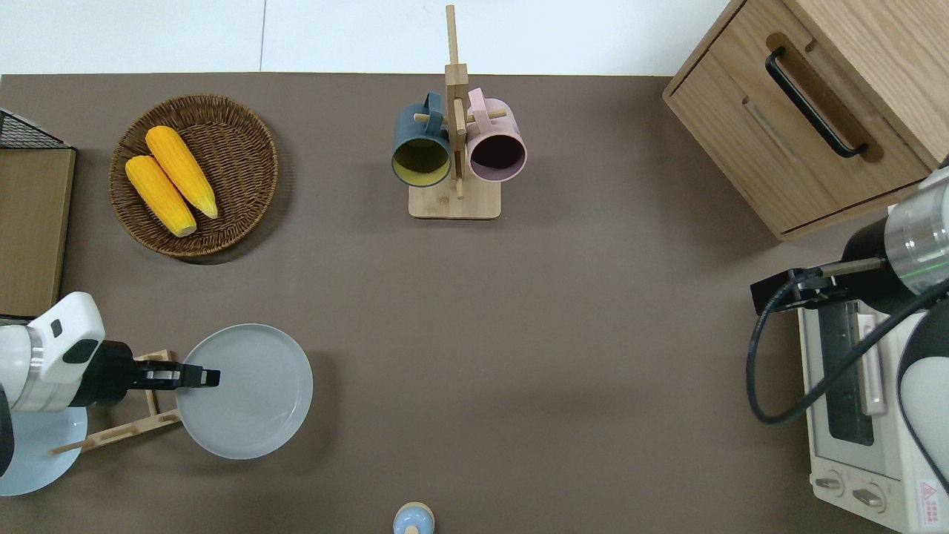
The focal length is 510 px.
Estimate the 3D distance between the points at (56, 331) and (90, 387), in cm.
7.1
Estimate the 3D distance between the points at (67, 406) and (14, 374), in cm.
8.5
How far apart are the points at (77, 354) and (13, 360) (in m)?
0.047
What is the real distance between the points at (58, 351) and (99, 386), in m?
0.067
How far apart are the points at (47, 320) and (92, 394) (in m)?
0.089
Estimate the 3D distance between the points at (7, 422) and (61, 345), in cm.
8.1
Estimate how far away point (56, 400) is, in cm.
51.8
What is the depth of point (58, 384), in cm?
51.2
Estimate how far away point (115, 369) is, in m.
0.565
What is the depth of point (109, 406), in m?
0.579
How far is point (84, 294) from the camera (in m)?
0.541
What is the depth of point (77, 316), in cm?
51.6
